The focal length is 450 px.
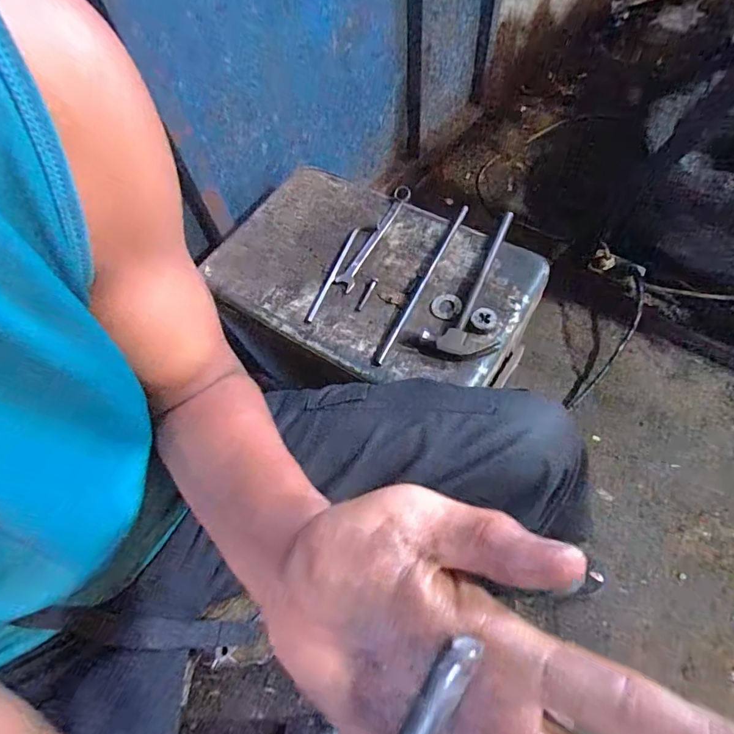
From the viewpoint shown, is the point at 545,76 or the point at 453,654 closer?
the point at 453,654

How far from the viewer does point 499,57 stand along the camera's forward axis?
133.6 cm

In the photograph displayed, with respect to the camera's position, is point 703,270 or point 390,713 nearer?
point 390,713

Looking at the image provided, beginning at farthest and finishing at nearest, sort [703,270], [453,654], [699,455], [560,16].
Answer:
1. [560,16]
2. [703,270]
3. [699,455]
4. [453,654]

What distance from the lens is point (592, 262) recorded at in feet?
3.490

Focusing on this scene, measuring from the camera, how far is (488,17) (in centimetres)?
119.3

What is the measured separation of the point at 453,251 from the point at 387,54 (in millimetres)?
587

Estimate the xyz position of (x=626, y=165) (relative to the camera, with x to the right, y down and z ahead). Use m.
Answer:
(0.703, -0.545, 1.195)

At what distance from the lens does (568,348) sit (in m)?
1.025

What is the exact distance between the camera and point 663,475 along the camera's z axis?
0.879 m

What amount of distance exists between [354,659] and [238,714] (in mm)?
792

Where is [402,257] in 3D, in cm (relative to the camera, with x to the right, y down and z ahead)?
(5.7, -17.6, 72.1)

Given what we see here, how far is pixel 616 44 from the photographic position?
1478mm

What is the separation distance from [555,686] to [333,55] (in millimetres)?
1032

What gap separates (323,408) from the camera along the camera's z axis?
469 millimetres

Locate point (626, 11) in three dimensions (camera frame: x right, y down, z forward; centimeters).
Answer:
(85.6, -117.3, 145.9)

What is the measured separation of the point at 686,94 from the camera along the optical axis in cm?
102.3

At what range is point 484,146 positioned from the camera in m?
1.369

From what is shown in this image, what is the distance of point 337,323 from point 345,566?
0.522 metres

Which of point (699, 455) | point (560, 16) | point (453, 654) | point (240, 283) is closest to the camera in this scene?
point (453, 654)

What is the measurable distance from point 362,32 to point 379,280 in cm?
57.5

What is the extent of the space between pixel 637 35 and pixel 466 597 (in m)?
1.908

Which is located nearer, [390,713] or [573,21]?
[390,713]
